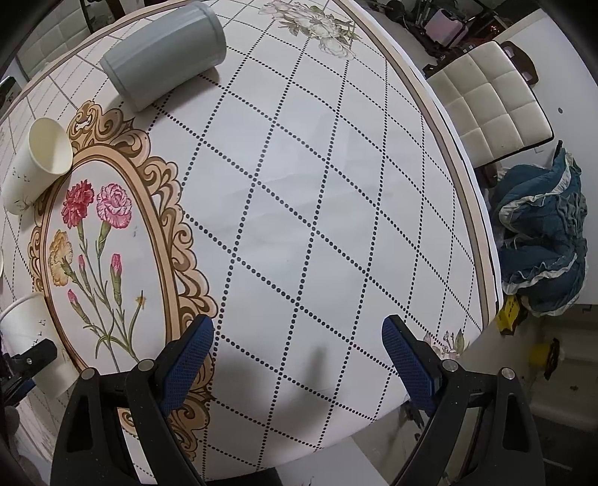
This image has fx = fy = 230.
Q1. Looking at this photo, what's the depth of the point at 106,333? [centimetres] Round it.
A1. It's 14 centimetres away.

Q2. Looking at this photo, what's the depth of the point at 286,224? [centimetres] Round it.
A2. It's 18 centimetres away.

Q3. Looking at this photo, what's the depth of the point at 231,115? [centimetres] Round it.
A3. It's 17 centimetres away.

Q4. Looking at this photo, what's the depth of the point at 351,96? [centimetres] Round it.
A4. It's 20 centimetres away.

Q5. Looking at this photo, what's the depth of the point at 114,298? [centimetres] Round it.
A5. It's 14 centimetres away.

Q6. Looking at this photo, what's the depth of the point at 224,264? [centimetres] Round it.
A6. It's 17 centimetres away.

